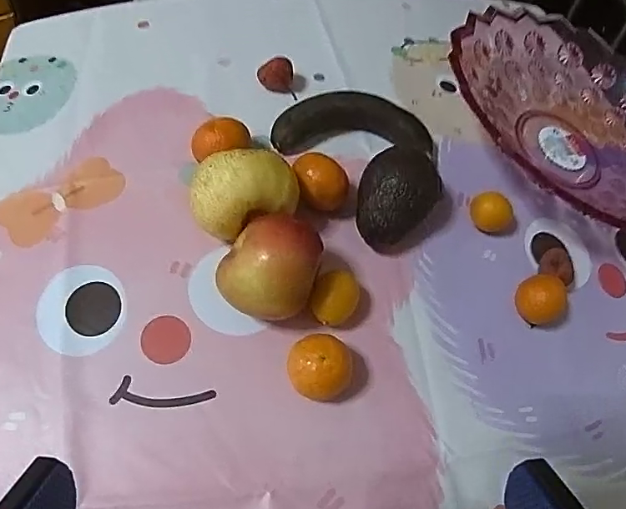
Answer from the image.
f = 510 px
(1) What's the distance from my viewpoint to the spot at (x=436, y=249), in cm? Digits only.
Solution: 38.1
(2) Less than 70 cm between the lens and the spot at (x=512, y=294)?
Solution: Yes.
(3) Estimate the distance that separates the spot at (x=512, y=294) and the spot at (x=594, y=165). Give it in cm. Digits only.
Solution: 19.5
